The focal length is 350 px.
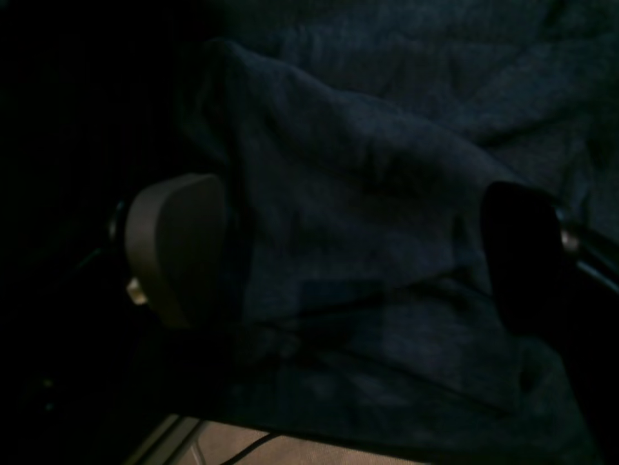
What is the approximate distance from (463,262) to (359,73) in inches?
3.67

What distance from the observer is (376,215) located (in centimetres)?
15.4

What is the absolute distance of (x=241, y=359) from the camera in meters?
0.17

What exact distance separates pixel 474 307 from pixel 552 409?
61 millimetres

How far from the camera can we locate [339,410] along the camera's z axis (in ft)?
0.54

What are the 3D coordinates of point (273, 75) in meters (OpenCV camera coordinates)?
(-0.015, -0.066, 0.150)

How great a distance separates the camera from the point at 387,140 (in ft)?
0.48

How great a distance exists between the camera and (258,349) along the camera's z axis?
17.3 cm

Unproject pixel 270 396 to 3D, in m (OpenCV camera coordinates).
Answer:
(-0.018, 0.079, 0.173)

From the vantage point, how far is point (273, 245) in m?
0.16

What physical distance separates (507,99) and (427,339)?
0.11 m

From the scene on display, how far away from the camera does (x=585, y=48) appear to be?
122 mm

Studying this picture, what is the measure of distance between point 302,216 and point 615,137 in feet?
0.44

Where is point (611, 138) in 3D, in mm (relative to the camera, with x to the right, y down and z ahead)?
(122, -38, 129)

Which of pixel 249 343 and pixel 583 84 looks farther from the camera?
pixel 249 343

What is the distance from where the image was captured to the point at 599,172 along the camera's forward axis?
0.440 feet

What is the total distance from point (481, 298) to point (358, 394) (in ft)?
0.24

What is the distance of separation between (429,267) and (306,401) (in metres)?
0.09

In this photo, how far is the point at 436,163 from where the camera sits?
0.14 m
